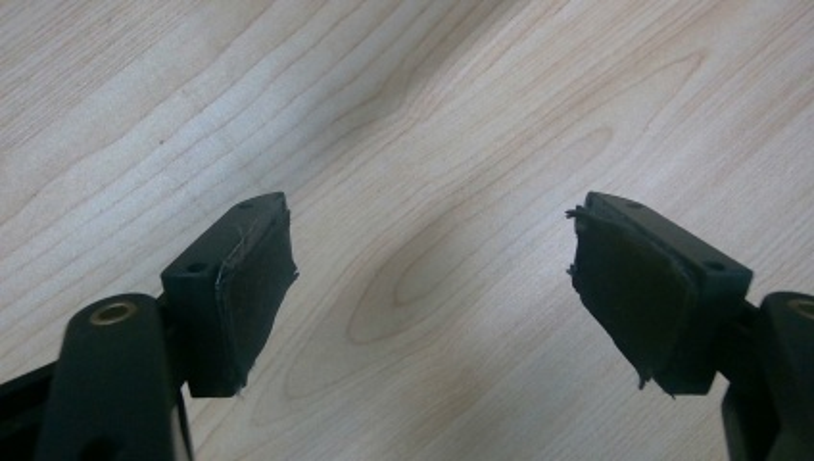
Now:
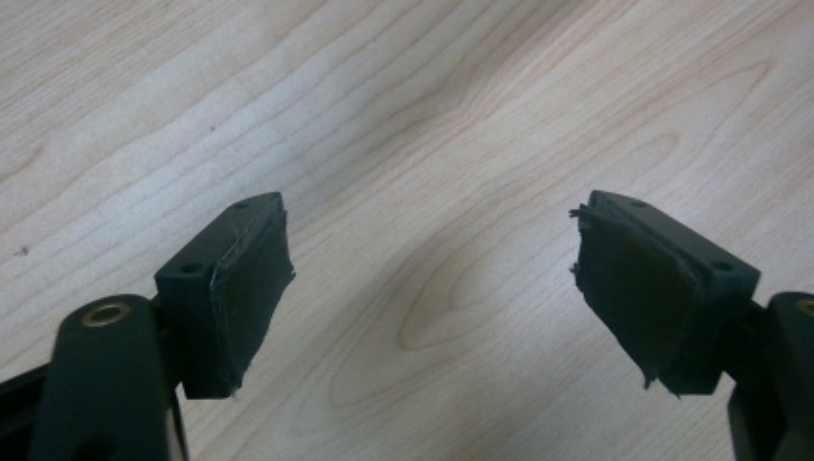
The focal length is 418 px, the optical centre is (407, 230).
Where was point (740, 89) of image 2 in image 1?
[673, 81]
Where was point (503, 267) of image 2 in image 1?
[445, 264]
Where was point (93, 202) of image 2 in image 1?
[52, 218]
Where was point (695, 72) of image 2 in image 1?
[631, 65]
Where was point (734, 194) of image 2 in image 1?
[666, 185]
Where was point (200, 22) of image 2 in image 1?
[143, 36]
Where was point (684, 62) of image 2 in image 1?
[620, 56]
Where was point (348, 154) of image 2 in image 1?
[293, 161]
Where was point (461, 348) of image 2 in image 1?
[407, 341]
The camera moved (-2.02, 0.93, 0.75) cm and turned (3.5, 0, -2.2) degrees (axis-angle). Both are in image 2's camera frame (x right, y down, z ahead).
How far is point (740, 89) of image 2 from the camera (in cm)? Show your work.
Same point in image 1: (673, 81)
Lens distortion: small
Corrected for the turn = (673, 81) rotated by (-3.5, 0, 2.2) degrees = (673, 119)
Parallax in x = 673 - 740 = -67 px
Pixels from centre = 673 - 407 = 266 px
Depth = (focal length * move right - pixels from centre * move ahead) / parallax = (418 * (-2.02) - 266 * 0.75) / (-67) = (-844.36 - 199.5) / (-67) = -1043.86 / (-67) = 15.6 cm
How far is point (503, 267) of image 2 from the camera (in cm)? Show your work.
Same point in image 1: (445, 264)
Lens distortion: small
Corrected for the turn = (445, 264) rotated by (-3.5, 0, 2.2) degrees = (443, 291)
Parallax in x = 443 - 503 = -60 px
Pixels from centre = 443 - 407 = 36 px
Depth = (focal length * move right - pixels from centre * move ahead) / parallax = (418 * (-2.02) - 36 * 0.75) / (-60) = (-844.36 - 27) / (-60) = -871.36 / (-60) = 14.5 cm
